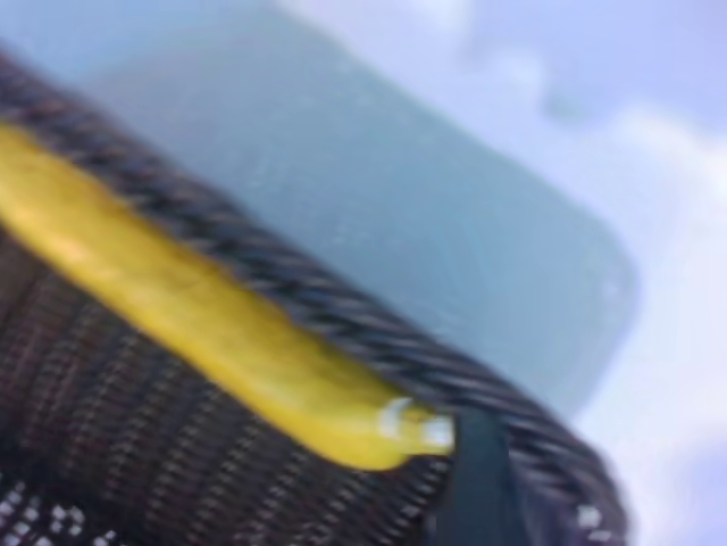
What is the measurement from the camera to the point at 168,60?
30.1 cm

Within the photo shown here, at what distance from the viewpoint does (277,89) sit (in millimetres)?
298

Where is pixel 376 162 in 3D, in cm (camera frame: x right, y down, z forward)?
(0.5, -5.0, 29.6)

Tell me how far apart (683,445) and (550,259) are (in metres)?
0.113

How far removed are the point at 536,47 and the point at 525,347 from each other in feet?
0.488

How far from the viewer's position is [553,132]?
0.950ft

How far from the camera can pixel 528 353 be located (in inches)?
11.60

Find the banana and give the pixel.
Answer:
(205, 331)

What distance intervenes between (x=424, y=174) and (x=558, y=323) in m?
0.100

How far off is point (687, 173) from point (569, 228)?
2.39 inches

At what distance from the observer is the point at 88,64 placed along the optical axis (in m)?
0.303

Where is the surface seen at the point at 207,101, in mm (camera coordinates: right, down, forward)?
(-82, -81, 301)

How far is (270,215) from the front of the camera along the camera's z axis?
0.987 ft

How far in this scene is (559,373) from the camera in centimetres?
29.4

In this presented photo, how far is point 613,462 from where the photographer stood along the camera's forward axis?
11.57 inches
